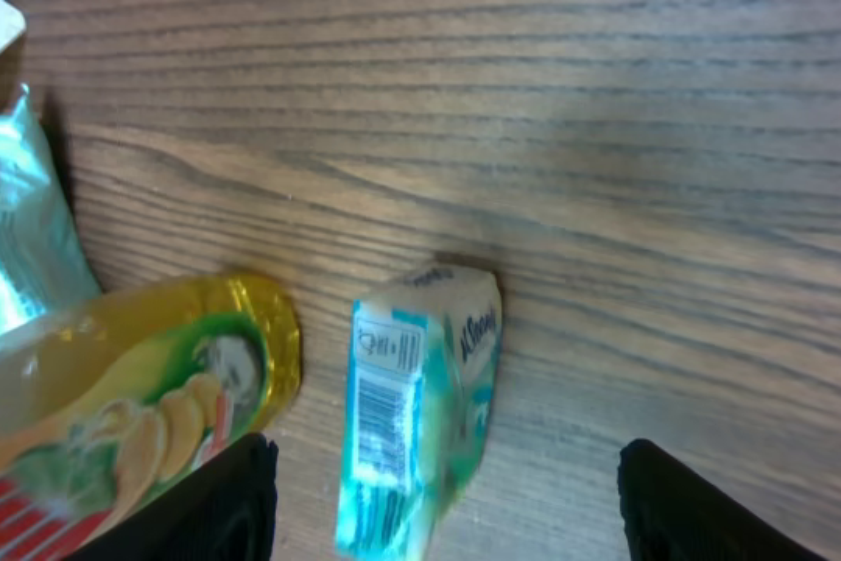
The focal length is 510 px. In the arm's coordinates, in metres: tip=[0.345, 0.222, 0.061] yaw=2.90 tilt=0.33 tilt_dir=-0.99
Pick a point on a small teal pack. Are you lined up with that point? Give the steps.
Small teal pack: at (419, 407)
Spot straight below the gripper: (516, 343)
Offset right in the picture ≈ -0.016 m
Offset up in the picture ≈ 0.000 m
Picture right, in the arm's axes = (cos(yaw), sin(yaw)) = (cos(2.90), sin(2.90)) = (-0.971, 0.239)
Picture up, in the arm's axes = (-sin(yaw), cos(yaw)) = (-0.239, -0.971)
Move = offset right × picture right + offset up × picture up = -0.016 × (-0.971, 0.239) + 0.000 × (-0.239, -0.971) = (0.016, -0.004) m
Target = tip + move = (0.345, 0.222) + (0.016, -0.004) = (0.361, 0.218) m
Distance to move = √(0.016² + (-0.004)²) = 0.016 m
Lined up (within 0.02 m)? 0.016 < 0.02, so yes
